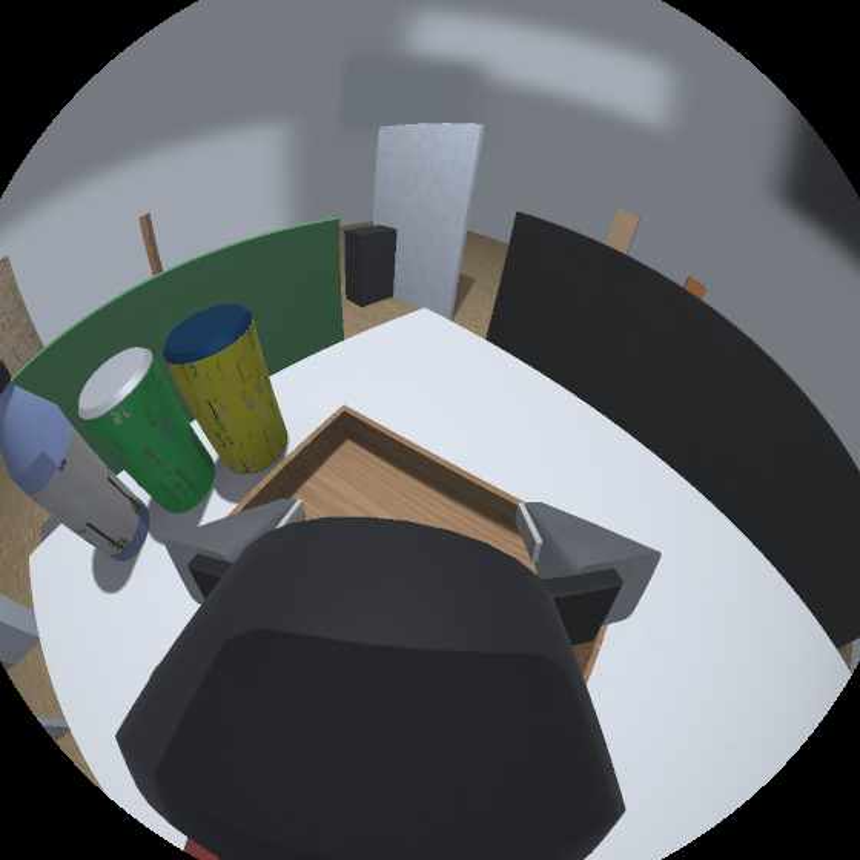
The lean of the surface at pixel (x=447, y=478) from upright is 1°.
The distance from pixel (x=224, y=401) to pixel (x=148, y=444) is 6 centimetres.
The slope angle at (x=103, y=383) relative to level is 0°.
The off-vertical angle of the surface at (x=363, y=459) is 90°.
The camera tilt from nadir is 41°.
